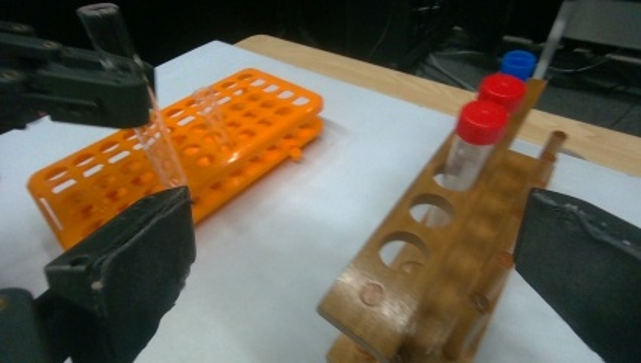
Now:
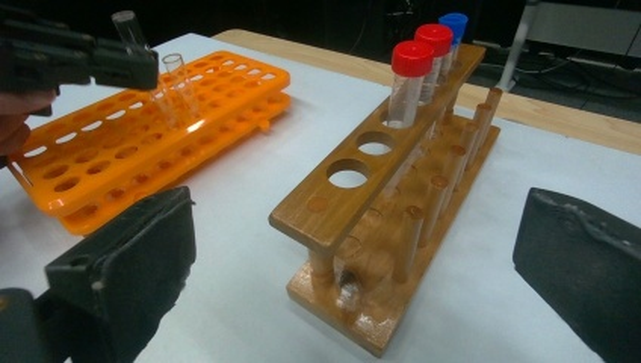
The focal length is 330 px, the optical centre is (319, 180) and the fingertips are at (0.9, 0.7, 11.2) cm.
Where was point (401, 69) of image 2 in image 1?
[468, 135]
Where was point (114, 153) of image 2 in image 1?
[143, 189]
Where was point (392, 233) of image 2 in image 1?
[441, 293]
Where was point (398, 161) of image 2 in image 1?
[458, 234]
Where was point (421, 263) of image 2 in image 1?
[475, 337]
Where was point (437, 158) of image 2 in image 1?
[486, 201]
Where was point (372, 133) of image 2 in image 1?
[427, 195]
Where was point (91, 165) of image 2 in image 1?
[121, 203]
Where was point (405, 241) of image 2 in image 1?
[462, 326]
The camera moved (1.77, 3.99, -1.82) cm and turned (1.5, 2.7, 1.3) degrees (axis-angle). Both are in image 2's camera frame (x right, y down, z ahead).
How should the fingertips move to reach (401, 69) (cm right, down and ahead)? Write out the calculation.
In image 1: (468, 135)
Lens distortion: small
Without the rotation = (468, 135) rotated by (-1.5, -2.7, -1.3) degrees = (448, 141)
Parallax in y = 141 - 69 = 72 px
Pixels from centre = 141 - 180 = -39 px
Depth = (focal length * move down - pixels from centre * move ahead) / parallax = (330 * 3.99 - (-39) * (-1.82)) / 72 = (1316.7 - 70.98) / 72 = 1245.72 / 72 = 17.3 cm
Right of the camera = (x - centre x) * depth / focal length = (401 - 319) * 17.3 / 330 = 4.3 cm
Down from the camera = (y - centre y) * depth / focal length = (69 - 180) * 17.3 / 330 = -5.8 cm
From the fingertips = (right, down, depth) - fingertips = (4.3, -5.8, 17.3) - (0.9, 0.7, 11.2) = (3.4, -6.5, 6.1) cm
If I closed now, would that point be between the fingertips? no
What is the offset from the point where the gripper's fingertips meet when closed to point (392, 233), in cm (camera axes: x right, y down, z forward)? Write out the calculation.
In image 1: (441, 293)
Lens distortion: small
Without the rotation = (441, 293) rotated by (-1.5, -2.7, -1.3) degrees = (427, 298)
Parallax in y = 298 - 233 = 65 px
Pixels from centre = 298 - 180 = 118 px
Depth = (focal length * move down - pixels from centre * move ahead) / parallax = (330 * 3.99 - 118 * (-1.82)) / 65 = (1316.7 - (-214.76)) / 65 = 1531.46 / 65 = 23.6 cm
Right of the camera = (x - centre x) * depth / focal length = (392 - 319) * 23.6 / 330 = 5.2 cm
Down from the camera = (y - centre y) * depth / focal length = (233 - 180) * 23.6 / 330 = 3.8 cm
From the fingertips = (right, down, depth) - fingertips = (5.2, 3.8, 23.6) - (0.9, 0.7, 11.2) = (4.3, 3.1, 12.4) cm
If I closed now, would that point be between the fingertips? no
